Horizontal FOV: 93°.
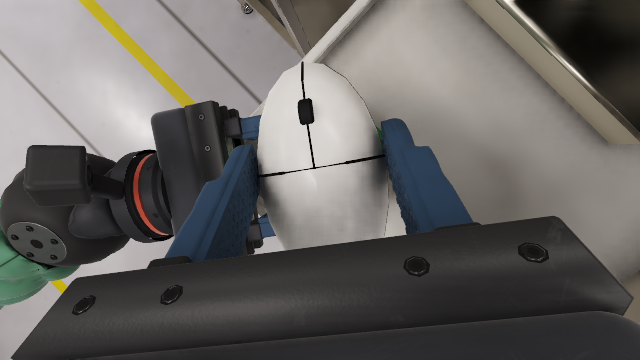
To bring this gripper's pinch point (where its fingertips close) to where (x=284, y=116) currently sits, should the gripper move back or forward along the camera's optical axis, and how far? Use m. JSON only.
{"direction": "back", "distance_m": 0.023}

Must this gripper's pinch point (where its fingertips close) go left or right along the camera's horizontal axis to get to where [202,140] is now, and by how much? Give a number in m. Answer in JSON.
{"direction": "left", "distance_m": 0.077}

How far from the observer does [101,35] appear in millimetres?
1178

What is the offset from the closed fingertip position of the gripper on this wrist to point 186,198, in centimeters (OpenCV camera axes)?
(-8.9, 2.7, 5.4)

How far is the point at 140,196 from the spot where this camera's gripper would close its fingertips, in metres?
0.131

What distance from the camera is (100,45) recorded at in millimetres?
1182

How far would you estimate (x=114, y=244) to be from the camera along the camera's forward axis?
23.3cm

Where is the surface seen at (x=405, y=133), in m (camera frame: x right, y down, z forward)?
(0.035, -0.019, 0.127)

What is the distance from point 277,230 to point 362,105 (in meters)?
0.068

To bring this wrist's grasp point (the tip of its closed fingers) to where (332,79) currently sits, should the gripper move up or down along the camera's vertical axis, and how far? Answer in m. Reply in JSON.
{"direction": "up", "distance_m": 0.029}

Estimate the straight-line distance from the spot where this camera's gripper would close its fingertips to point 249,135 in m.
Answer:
0.079

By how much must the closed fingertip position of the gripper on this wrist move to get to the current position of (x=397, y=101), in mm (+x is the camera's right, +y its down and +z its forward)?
(74, -59, 137)

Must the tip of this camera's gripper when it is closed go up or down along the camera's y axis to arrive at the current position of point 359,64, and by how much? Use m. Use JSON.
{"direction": "up", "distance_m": 0.094}

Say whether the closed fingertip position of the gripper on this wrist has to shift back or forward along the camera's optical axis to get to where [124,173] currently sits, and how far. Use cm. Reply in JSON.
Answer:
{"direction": "forward", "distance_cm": 5.2}

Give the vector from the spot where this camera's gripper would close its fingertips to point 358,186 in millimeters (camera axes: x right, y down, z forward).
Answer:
(16, 17, -25)

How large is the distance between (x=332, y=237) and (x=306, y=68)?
7.5 cm

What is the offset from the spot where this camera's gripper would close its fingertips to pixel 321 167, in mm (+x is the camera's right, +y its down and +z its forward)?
(1, 10, -28)

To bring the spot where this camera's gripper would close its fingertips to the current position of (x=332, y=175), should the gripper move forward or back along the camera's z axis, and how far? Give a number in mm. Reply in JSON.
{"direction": "back", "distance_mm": 28}

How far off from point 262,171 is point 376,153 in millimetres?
51

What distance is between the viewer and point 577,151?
27.5 cm
